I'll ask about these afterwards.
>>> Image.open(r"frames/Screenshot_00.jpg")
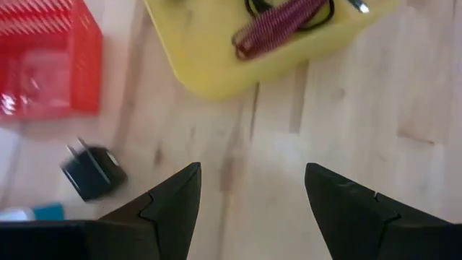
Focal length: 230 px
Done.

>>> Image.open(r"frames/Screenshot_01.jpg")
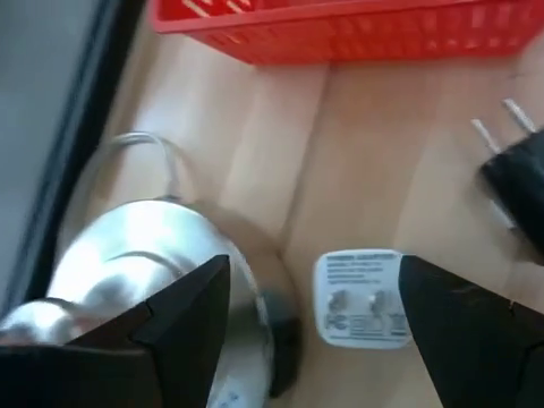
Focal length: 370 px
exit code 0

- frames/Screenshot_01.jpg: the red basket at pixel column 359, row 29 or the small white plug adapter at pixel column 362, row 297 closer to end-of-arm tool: The small white plug adapter
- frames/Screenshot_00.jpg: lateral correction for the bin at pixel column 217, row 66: Left
